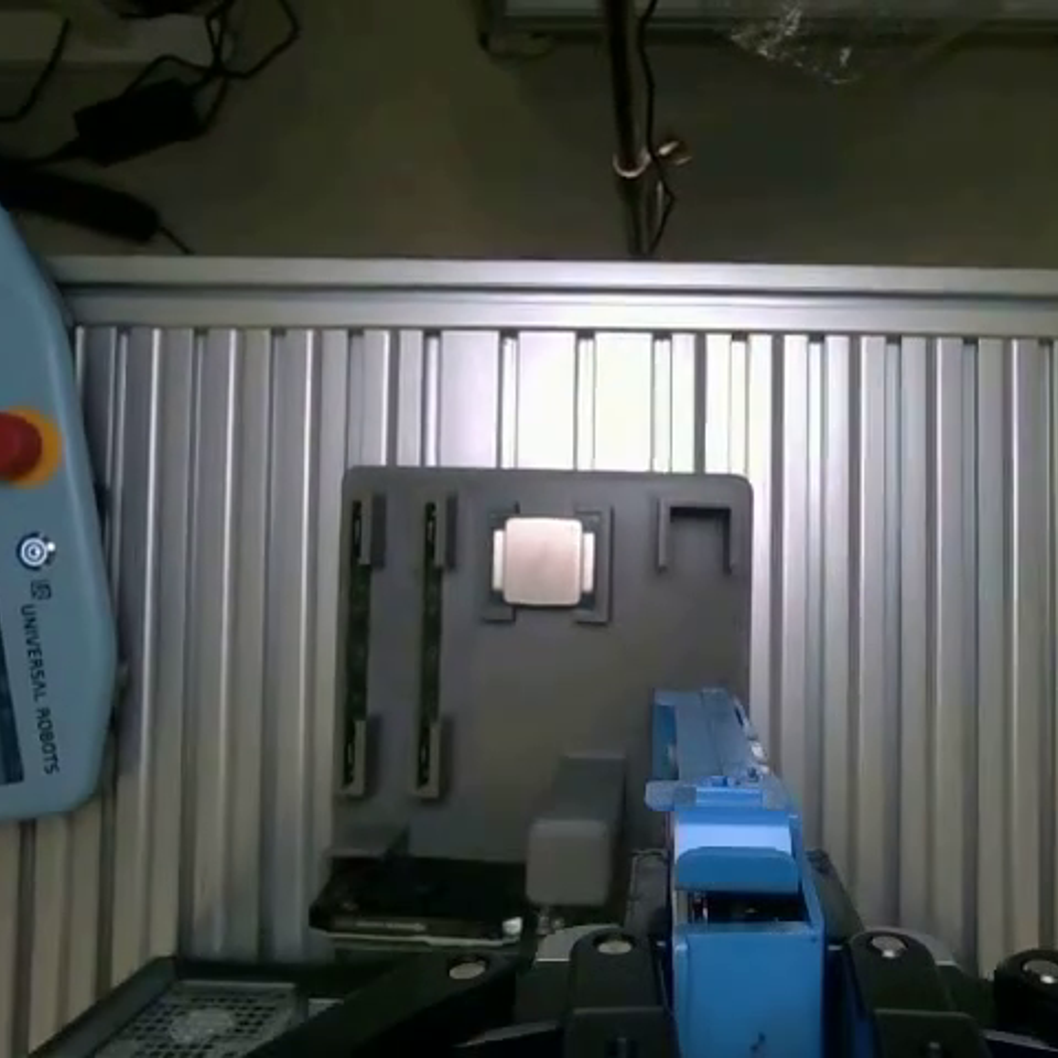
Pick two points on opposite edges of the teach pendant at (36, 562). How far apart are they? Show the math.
Actual span ≈ 26.1 cm
Edge pixels: (36, 261), (36, 816)
Span in pixels = 816 - 261 = 555 px
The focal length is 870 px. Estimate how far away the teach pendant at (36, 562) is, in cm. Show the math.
Distance from the camera = focal length * actual span / span in pixels = 870 * 26.1 / 555 = 40.9 cm
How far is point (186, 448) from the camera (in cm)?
43.9
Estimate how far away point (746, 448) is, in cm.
44.4
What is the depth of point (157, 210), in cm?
126.5
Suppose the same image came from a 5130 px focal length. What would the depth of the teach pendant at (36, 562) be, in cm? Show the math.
Distance from the camera = focal length * actual span / span in pixels = 5130 * 26.1 / 555 = 241.2 cm
